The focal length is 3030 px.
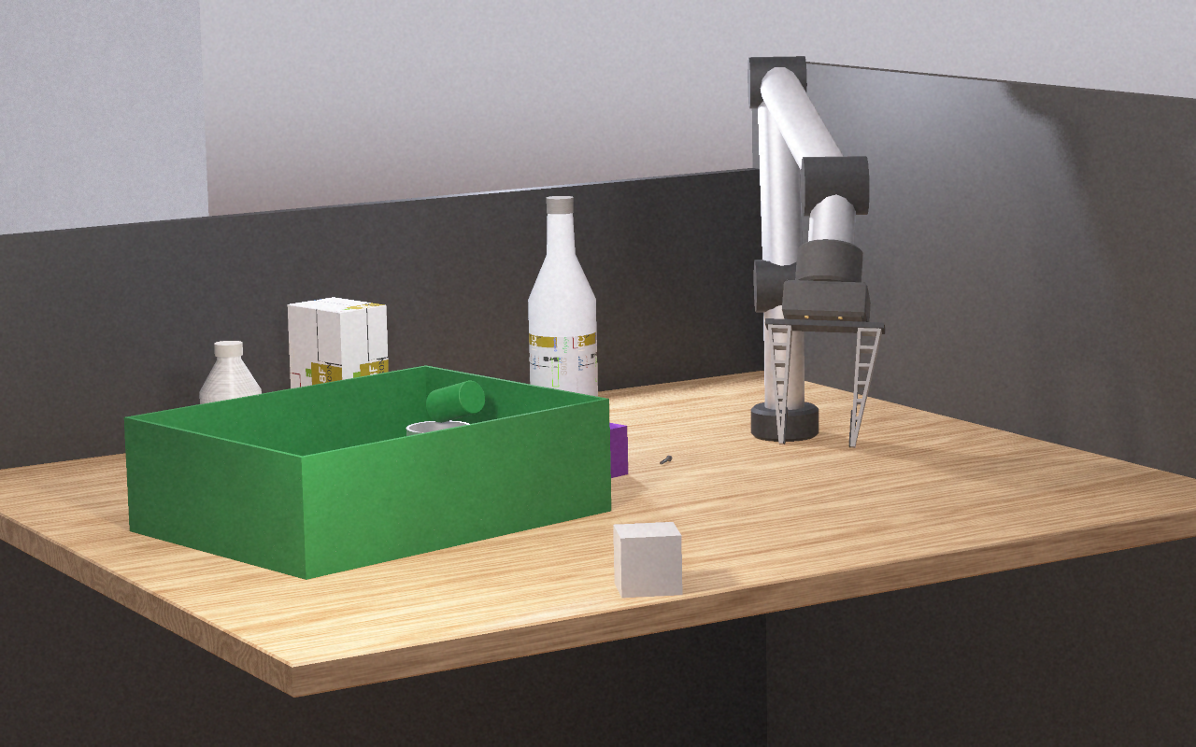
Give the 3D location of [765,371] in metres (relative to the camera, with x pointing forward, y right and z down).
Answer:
(3.520, 0.195, -0.003)

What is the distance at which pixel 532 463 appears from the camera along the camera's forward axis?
3.083 metres

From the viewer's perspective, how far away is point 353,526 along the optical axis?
115.52 inches

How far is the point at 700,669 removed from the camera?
398.4cm

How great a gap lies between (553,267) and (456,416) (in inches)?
9.70

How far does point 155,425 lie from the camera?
3058 mm

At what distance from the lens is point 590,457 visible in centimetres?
313.7

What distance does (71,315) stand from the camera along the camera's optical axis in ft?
11.347

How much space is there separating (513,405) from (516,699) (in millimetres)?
700

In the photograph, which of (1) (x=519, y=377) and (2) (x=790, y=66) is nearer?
(2) (x=790, y=66)

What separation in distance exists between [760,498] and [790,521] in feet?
0.377

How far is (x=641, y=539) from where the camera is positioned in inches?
110.30

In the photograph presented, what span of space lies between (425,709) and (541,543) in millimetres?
803

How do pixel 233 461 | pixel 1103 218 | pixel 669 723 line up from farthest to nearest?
pixel 669 723
pixel 1103 218
pixel 233 461

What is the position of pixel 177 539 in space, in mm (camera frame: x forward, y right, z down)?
(3056, -424, 168)

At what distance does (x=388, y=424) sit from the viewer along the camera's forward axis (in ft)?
10.930

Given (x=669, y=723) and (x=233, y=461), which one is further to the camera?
(x=669, y=723)

